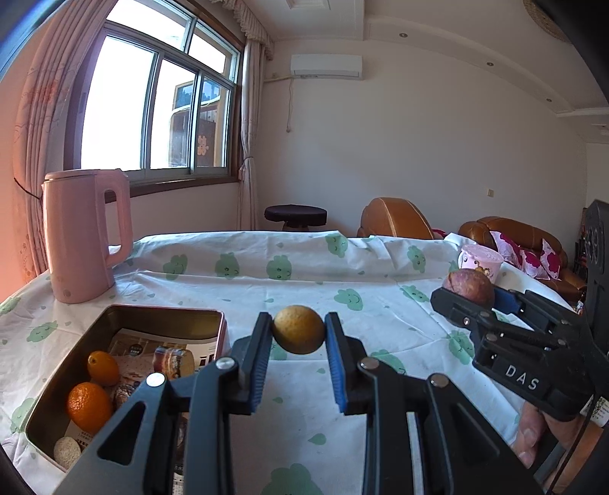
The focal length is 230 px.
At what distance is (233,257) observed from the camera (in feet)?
1.31

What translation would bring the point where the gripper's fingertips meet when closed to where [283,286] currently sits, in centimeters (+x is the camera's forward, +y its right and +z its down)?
(24.5, -2.3, 0.7)

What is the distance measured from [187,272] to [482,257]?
555 mm

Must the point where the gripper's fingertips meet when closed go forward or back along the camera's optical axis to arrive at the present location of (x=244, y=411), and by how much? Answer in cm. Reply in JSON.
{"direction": "back", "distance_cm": 6.5}

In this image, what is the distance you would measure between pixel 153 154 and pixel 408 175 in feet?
7.83

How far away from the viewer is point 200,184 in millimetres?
1660

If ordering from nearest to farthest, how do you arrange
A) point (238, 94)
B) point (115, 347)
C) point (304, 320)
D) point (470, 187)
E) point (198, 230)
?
point (304, 320)
point (115, 347)
point (198, 230)
point (238, 94)
point (470, 187)

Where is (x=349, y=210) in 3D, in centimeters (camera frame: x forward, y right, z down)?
(247.7, 56.3, -54.8)

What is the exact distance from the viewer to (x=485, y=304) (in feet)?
0.41

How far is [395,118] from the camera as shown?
2.02 metres

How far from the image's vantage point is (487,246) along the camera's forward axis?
70.93 inches

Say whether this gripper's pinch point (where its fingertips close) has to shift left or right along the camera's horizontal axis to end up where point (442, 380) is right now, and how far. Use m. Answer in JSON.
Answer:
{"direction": "right", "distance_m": 0.051}

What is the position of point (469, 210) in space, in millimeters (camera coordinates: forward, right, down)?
(2147, 2008, -586)

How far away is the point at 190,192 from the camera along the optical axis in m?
1.57

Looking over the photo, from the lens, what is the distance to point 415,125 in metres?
1.99

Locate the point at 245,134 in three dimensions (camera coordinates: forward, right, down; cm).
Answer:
(203.1, -51.8, -125.1)

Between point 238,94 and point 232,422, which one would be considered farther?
point 238,94

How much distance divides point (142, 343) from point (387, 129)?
104.69 inches

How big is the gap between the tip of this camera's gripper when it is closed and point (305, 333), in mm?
23

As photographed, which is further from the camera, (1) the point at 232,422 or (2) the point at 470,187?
(2) the point at 470,187

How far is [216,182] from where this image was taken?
1.89 m

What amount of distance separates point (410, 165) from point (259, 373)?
265.1 centimetres

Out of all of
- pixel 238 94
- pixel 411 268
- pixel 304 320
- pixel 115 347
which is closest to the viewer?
pixel 304 320

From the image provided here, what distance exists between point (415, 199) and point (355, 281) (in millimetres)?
2330

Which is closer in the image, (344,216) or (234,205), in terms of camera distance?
(234,205)

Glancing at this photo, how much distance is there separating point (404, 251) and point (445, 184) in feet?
7.73

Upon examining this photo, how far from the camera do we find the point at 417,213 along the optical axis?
134.1 centimetres
